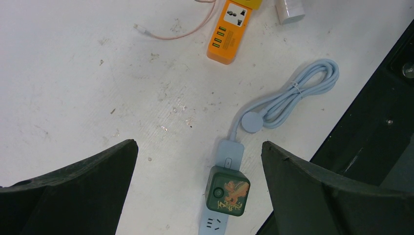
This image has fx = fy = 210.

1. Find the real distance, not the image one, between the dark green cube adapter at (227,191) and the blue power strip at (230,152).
The dark green cube adapter at (227,191) and the blue power strip at (230,152) are 7.7 centimeters apart.
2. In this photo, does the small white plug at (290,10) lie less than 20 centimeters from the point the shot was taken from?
no
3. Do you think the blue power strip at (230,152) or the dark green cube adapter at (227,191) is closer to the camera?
Between the blue power strip at (230,152) and the dark green cube adapter at (227,191), the lens is nearest to the dark green cube adapter.
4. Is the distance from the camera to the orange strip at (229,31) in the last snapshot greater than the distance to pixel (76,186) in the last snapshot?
yes
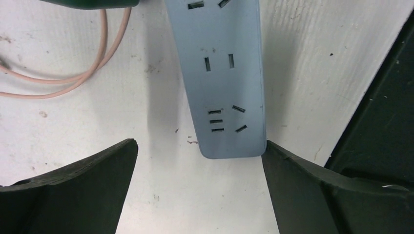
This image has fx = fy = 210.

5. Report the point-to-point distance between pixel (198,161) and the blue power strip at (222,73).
The actual distance between pixel (198,161) and the blue power strip at (222,73) is close to 9.3 centimeters.
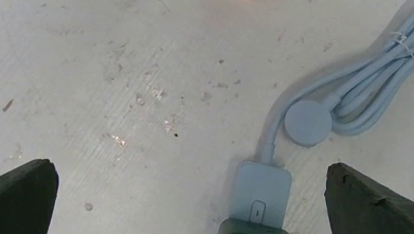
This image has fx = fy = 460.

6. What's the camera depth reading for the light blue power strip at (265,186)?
In camera coordinates, the light blue power strip at (265,186) has a depth of 36.3 centimeters.
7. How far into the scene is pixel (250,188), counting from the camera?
The estimated depth of pixel (250,188) from the camera is 36.3 centimeters.
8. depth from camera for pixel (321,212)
Along the camera's viewing axis, pixel (321,212) is 39.1 centimeters out.
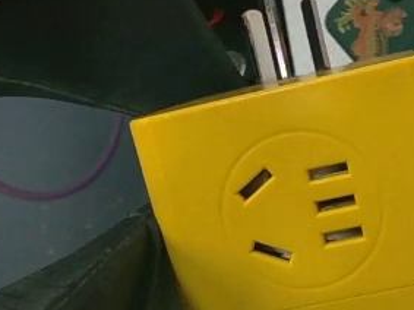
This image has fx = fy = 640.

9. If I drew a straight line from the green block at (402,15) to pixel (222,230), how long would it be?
Taking depth into account, the green block at (402,15) and pixel (222,230) are 22.8 centimeters apart.
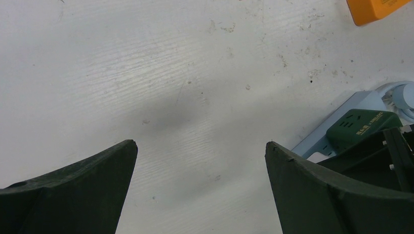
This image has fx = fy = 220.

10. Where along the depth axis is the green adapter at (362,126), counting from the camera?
The distance from the camera to the green adapter at (362,126) is 24.8 centimeters.
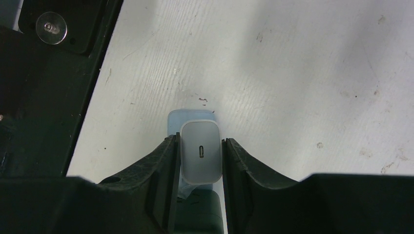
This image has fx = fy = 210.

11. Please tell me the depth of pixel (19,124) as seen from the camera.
From the lens, pixel (19,124) is about 21.8 centimeters away.
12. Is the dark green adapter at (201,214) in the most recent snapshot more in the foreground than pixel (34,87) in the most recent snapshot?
yes
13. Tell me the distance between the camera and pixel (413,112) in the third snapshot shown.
Pixel (413,112) in the third snapshot shown has a depth from the camera of 39.6 centimeters.
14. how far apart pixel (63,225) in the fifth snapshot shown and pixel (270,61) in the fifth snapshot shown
The distance of pixel (63,225) in the fifth snapshot shown from pixel (270,61) in the fifth snapshot shown is about 27.6 centimeters.
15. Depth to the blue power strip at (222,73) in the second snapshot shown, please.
From the look of it, the blue power strip at (222,73) in the second snapshot shown is 11.4 centimeters from the camera.
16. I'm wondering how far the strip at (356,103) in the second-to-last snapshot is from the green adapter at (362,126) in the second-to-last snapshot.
distance from the green adapter at (362,126) in the second-to-last snapshot to the strip at (356,103) in the second-to-last snapshot is roughly 6.9 centimeters
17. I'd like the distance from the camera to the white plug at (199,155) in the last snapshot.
The distance between the lens and the white plug at (199,155) in the last snapshot is 14.0 centimeters.
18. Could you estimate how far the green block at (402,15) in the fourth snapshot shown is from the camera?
The photo places the green block at (402,15) in the fourth snapshot shown at a depth of 31.1 centimeters.
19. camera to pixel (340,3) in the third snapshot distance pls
The camera's distance to pixel (340,3) in the third snapshot comes out to 39.7 centimeters.
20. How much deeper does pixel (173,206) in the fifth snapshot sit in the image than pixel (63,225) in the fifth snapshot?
From the camera, pixel (173,206) in the fifth snapshot is more distant than pixel (63,225) in the fifth snapshot by 20.9 centimeters.
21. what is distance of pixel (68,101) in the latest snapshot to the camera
Pixel (68,101) in the latest snapshot appears at a camera distance of 21.6 centimeters.
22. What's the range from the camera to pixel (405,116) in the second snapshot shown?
Along the camera's viewing axis, pixel (405,116) in the second snapshot shown is 13.9 centimeters out.
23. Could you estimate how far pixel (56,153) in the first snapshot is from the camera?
The photo places pixel (56,153) in the first snapshot at a depth of 37.8 centimeters.
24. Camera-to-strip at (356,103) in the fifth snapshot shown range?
The range from the camera to the strip at (356,103) in the fifth snapshot shown is 30.2 centimeters.
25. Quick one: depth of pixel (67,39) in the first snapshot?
The distance from the camera to pixel (67,39) in the first snapshot is 38.4 centimeters.
